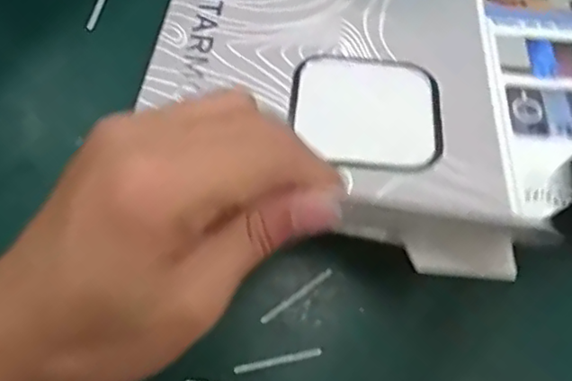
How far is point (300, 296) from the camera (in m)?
0.312
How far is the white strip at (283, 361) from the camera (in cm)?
30.7
